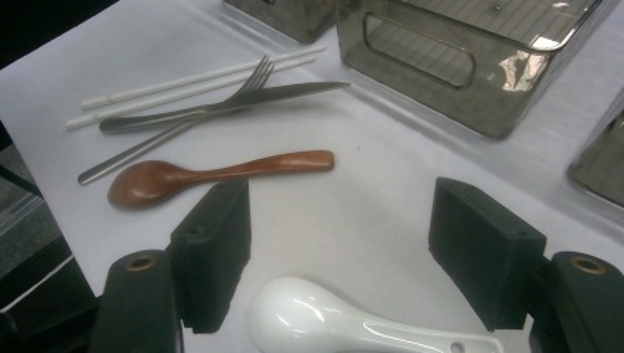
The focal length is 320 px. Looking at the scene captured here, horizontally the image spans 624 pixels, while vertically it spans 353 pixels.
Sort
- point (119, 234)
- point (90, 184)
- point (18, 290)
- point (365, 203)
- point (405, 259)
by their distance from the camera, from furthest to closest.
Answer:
point (18, 290) > point (90, 184) > point (119, 234) > point (365, 203) > point (405, 259)

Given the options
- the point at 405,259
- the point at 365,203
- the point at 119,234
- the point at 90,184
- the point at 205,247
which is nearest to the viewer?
the point at 205,247

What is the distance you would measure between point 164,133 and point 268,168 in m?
0.111

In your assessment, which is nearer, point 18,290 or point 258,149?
point 258,149

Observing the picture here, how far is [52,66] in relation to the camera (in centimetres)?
36.2

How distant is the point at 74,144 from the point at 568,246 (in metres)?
0.388

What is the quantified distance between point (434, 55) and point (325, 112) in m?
0.104

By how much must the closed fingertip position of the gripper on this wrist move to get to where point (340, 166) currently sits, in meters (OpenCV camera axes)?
(0.012, -0.014, 0.120)

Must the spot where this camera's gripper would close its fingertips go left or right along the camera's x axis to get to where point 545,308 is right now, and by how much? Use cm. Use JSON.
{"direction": "right", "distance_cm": 3.8}

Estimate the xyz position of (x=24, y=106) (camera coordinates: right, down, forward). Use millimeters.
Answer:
(-302, -74, 334)

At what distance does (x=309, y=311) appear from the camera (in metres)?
0.178

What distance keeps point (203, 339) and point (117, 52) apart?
327 mm

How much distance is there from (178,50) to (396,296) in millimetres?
318

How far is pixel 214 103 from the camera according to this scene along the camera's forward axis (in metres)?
0.272

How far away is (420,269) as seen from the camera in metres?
0.188

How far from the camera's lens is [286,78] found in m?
0.289

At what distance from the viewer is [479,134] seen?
8.89 inches

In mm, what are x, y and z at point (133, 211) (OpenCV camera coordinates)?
(-137, 26, 245)

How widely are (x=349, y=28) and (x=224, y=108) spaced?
0.388ft

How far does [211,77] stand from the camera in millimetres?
307

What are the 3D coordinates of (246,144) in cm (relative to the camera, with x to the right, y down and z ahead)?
(-5.2, -2.6, 25.8)

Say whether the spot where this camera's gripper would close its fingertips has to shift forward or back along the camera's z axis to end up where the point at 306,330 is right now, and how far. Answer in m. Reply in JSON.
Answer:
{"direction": "forward", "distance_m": 0.061}

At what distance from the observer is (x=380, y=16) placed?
0.211 m

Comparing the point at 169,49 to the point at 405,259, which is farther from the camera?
the point at 169,49

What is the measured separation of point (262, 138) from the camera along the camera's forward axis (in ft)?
0.847

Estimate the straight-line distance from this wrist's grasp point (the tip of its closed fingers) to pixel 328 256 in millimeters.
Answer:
99

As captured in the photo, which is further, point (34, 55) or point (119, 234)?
point (34, 55)
